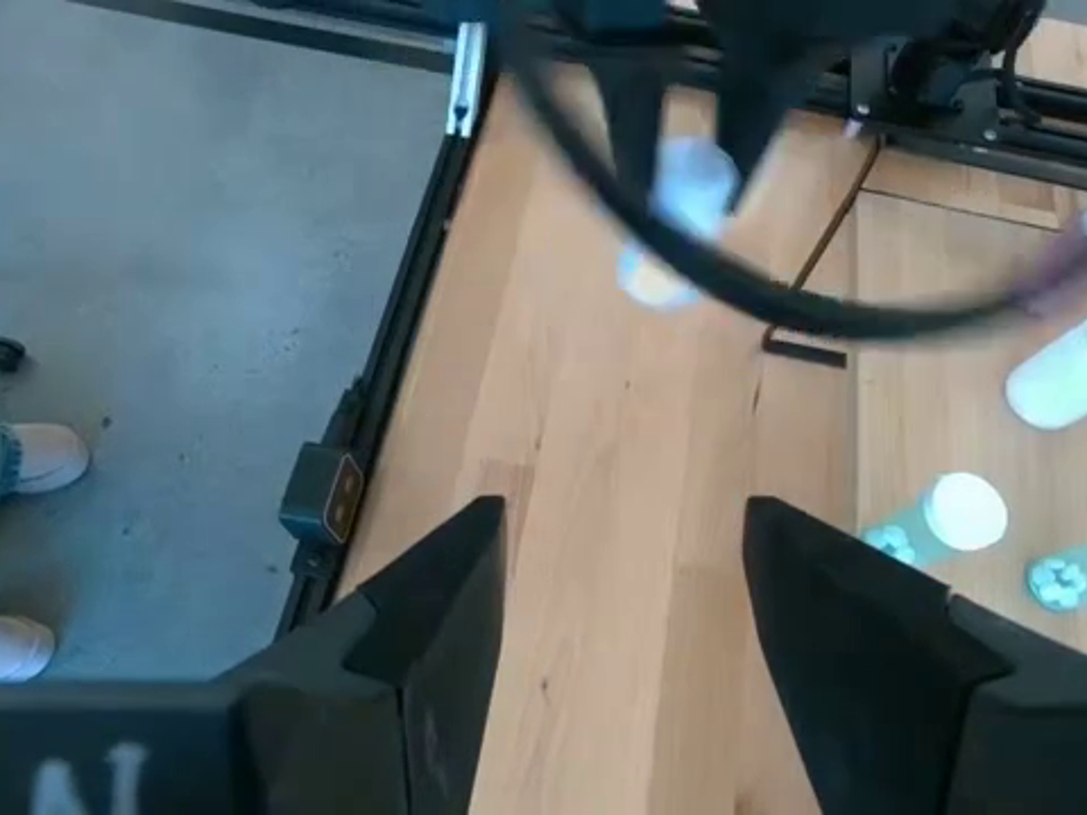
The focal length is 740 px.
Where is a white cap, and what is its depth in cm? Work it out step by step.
Location: (968, 517)
Edge pixels: (935, 482), (996, 543)
Size in the image = sqrt((996 - 935)**2 + (543 - 482)**2) = 86 px
Physical size ~ 2.8 cm
Distance from the camera = focal length * physical size / size in the image = 740 * 2.8 / 86 = 24.1 cm
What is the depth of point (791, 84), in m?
0.23
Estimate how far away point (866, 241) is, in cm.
38.0
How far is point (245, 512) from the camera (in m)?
1.22
